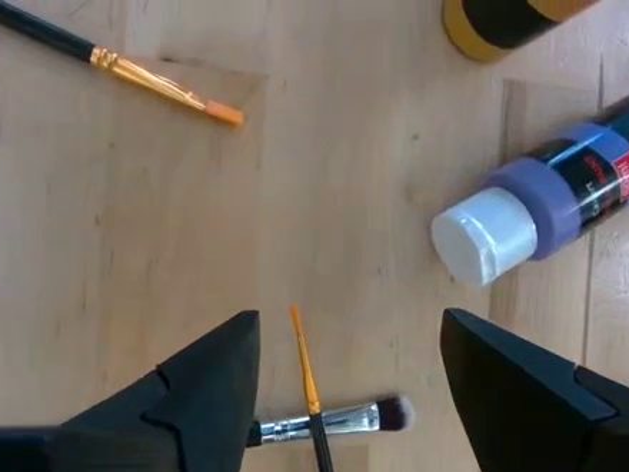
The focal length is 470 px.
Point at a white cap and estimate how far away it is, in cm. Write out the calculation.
Location: (483, 230)
Edge pixels: (444, 261), (527, 209)
Size in the image = √((527 − 444)² + (261 − 209)²) = 98 px
Actual size ≈ 3.1 cm
Distance = focal length × actual size / size in the image = 470 × 3.1 / 98 = 14.9 cm
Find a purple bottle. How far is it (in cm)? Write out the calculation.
Location: (611, 158)
Edge pixels: (551, 141), (598, 222)
Size in the image = √((598 − 551)² + (222 − 141)²) = 94 px
Actual size ≈ 3.0 cm
Distance = focal length × actual size / size in the image = 470 × 3.0 / 94 = 15.0 cm
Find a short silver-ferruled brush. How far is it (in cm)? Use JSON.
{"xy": [385, 415], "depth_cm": 16.2}
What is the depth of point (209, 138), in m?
0.15
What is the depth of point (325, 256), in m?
0.16
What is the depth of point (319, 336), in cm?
15.7
